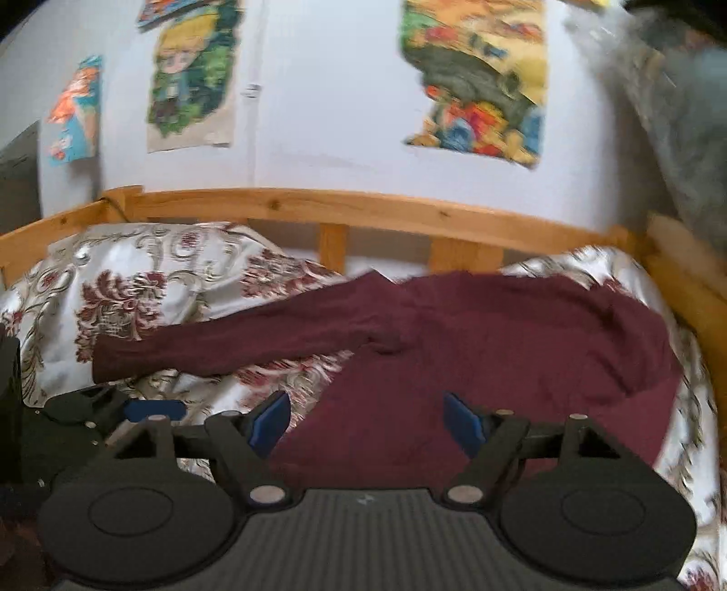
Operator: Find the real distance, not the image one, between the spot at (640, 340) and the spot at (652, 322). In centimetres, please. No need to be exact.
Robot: roughly 3 centimetres
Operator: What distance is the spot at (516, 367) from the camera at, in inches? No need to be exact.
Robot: roughly 13 inches
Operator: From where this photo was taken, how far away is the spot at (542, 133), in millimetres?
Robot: roughly 470 millimetres
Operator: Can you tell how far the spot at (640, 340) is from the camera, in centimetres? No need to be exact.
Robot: roughly 27 centimetres
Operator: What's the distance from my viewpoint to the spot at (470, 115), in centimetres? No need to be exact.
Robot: roughly 49 centimetres
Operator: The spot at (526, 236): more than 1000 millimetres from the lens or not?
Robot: nope
